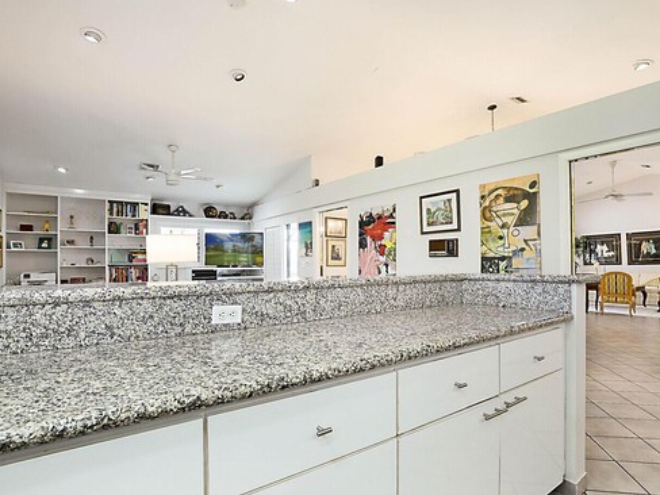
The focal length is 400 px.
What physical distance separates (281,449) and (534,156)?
11.7 feet

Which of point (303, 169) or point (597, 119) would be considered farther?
point (303, 169)

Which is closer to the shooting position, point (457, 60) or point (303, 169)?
point (457, 60)

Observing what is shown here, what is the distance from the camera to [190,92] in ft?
14.3

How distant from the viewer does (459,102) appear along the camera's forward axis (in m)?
4.69

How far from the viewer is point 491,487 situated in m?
1.40

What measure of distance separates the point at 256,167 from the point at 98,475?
20.4 ft

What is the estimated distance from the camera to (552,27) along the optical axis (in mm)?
3055

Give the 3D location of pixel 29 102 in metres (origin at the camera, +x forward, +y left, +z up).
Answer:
(4.31, 3.10, 1.50)

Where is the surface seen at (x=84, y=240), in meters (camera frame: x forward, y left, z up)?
(7.46, 4.44, 0.13)

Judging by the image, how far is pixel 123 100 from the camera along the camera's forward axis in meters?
4.39

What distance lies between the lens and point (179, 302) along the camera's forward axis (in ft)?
4.35

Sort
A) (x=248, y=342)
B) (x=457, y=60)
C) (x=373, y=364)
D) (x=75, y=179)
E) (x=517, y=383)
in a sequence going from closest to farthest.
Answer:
(x=373, y=364)
(x=248, y=342)
(x=517, y=383)
(x=457, y=60)
(x=75, y=179)

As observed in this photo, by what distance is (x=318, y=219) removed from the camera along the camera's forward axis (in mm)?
6489

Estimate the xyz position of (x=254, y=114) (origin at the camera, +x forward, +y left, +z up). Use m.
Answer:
(4.92, 0.90, 1.61)

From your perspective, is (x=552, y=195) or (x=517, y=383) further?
(x=552, y=195)

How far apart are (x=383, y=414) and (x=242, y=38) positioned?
3.50 m

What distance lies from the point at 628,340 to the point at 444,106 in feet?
13.5

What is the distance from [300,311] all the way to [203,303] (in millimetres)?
389

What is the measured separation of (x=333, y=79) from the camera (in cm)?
429

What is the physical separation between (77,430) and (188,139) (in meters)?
5.32

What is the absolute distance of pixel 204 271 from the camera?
755 centimetres

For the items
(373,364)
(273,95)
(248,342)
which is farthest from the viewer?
(273,95)
